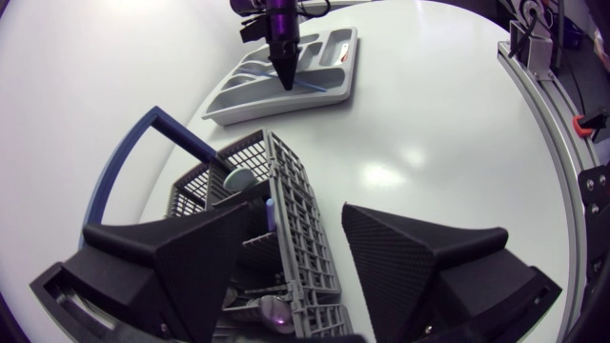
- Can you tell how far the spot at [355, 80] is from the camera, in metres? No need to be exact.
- 0.38 metres.
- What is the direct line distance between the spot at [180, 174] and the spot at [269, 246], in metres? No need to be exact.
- 0.43 metres.
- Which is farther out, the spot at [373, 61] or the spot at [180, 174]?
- The spot at [180, 174].
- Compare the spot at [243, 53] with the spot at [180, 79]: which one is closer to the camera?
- The spot at [180, 79].
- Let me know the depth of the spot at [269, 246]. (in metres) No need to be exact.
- 0.16 metres.
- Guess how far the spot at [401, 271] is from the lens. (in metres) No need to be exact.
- 0.05 metres.
